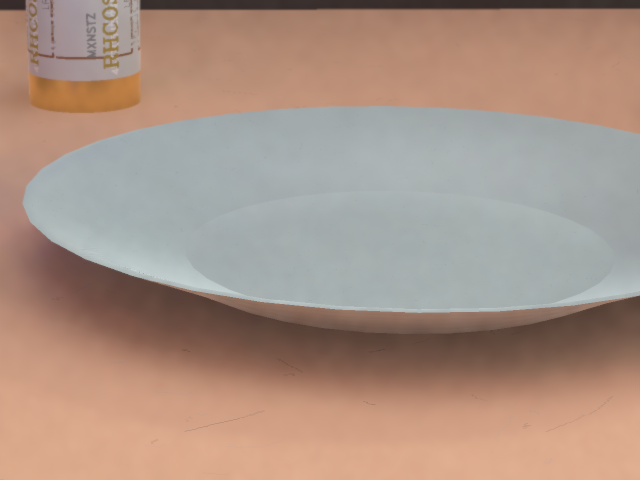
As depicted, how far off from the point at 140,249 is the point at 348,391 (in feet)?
0.411

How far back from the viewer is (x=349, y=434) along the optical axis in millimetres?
511

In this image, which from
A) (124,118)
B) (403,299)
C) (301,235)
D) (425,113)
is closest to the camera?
(403,299)

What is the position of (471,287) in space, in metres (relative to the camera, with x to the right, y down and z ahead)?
(0.049, 0.016, 0.620)

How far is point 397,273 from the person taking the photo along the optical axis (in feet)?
2.077

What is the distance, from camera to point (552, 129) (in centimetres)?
75.3

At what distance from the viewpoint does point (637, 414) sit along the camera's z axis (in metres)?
0.527

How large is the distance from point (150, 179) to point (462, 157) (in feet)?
0.418

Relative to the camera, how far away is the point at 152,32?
105.8 cm

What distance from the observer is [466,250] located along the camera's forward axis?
65.9cm

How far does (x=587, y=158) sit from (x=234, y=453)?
279mm

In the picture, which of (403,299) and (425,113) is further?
(425,113)

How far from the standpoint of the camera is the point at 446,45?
3.385 feet

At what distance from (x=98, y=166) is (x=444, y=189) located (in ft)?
0.440

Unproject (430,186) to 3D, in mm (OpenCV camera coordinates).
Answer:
(43, -21, 734)

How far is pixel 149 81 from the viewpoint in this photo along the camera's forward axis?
935 millimetres

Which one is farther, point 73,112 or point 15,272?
point 73,112
